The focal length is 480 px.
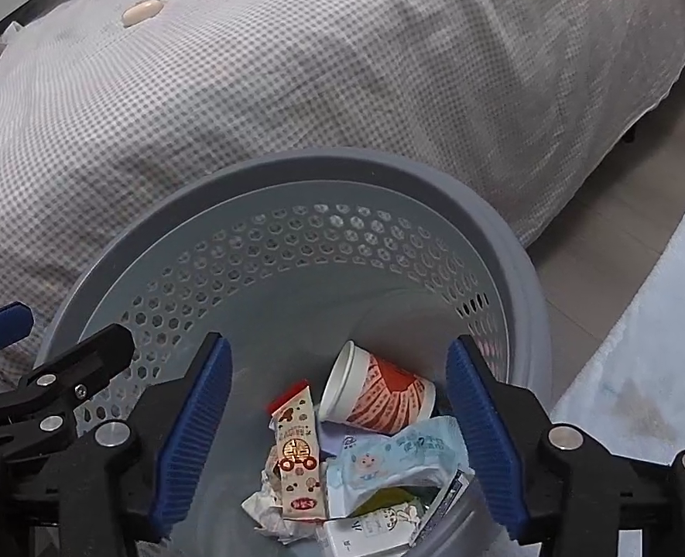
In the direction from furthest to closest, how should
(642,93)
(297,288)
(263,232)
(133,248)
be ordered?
(642,93) > (297,288) > (263,232) > (133,248)

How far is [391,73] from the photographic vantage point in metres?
0.363

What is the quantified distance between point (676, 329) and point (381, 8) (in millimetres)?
317

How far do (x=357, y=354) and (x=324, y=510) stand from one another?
13.0 cm

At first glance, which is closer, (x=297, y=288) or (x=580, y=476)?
(x=580, y=476)

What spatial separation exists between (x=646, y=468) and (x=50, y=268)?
1.199 ft

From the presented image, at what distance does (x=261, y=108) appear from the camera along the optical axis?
0.330 meters

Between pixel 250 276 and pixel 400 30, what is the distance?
0.234m

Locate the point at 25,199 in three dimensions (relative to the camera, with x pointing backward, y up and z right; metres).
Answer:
(-0.288, 0.051, -0.231)

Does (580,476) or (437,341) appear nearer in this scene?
(580,476)

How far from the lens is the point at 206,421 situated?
101 mm

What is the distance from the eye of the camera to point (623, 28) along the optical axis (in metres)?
0.505

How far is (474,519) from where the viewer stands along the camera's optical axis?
0.135 metres

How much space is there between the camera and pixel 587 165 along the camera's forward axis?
0.633 meters

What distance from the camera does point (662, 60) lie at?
61.0 cm

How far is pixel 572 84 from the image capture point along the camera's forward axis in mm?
497

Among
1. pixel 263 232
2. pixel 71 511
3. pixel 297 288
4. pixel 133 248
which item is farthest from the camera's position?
pixel 297 288

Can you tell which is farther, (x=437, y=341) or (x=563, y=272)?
(x=563, y=272)

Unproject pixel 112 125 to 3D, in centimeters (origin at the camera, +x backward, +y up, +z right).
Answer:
(-30.2, 10.6, -16.7)

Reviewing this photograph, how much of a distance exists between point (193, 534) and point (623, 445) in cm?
27.8

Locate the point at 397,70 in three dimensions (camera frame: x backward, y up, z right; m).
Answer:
(-0.365, 0.171, 0.046)

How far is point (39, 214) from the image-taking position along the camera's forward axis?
0.292 meters

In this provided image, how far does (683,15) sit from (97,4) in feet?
3.547
